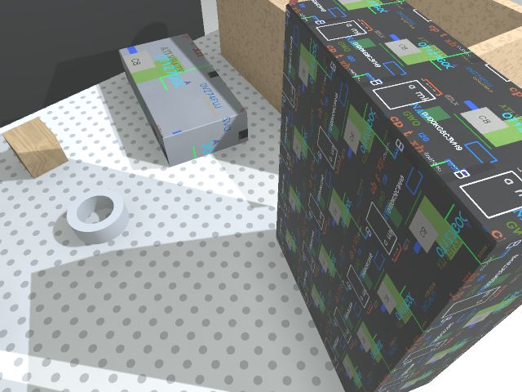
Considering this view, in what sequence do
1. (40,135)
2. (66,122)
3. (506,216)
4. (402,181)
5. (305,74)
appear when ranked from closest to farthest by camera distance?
(506,216), (402,181), (305,74), (40,135), (66,122)

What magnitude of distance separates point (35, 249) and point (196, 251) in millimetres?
142

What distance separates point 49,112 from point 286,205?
1.123 ft

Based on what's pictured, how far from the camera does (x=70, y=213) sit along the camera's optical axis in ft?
1.12

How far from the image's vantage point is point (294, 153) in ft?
0.78

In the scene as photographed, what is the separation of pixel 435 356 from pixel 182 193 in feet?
0.86

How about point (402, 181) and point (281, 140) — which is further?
point (281, 140)

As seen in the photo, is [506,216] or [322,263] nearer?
[506,216]

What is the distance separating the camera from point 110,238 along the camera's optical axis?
1.130 feet

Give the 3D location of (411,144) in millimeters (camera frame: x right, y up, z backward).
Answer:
(48, 16, -125)

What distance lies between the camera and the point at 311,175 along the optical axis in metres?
0.22

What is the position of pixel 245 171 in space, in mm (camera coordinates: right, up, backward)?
(-16, 26, -400)

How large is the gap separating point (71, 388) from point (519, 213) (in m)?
0.29

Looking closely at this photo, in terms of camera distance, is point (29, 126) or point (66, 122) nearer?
point (29, 126)

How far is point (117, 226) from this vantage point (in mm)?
343

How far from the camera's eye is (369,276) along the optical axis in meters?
0.18

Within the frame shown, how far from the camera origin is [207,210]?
1.207 feet

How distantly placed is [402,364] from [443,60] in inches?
5.35

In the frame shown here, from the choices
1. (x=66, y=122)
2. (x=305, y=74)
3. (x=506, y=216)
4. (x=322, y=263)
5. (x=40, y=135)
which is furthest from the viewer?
(x=66, y=122)

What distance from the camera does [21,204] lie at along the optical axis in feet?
1.23

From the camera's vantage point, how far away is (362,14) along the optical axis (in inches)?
7.19

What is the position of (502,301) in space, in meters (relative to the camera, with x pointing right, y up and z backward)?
(0.095, -0.042, -0.153)

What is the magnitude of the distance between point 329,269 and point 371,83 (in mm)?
120
